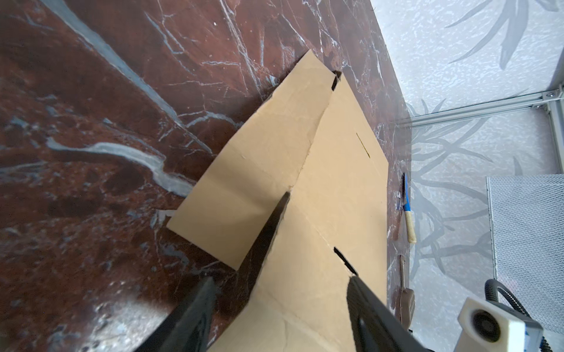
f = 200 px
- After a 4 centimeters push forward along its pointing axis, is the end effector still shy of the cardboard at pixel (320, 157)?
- yes
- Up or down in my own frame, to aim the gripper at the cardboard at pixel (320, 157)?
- To aim directly at the cardboard at pixel (320, 157), the end effector must shift, in its own frame, up.
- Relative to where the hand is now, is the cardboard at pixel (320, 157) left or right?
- Relative to my fingers, the cardboard at pixel (320, 157) is on my right.
